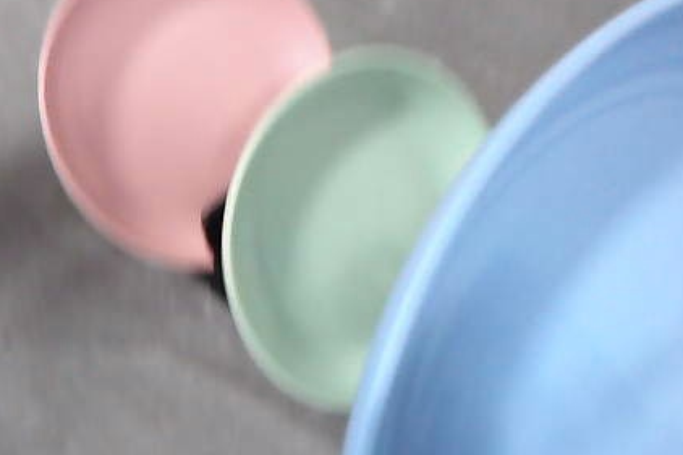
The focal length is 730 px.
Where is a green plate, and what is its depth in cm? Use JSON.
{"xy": [348, 164], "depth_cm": 40.9}
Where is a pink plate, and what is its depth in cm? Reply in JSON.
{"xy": [175, 41], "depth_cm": 46.8}
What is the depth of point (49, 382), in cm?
45.2
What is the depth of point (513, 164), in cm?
13.6
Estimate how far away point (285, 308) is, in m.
0.40
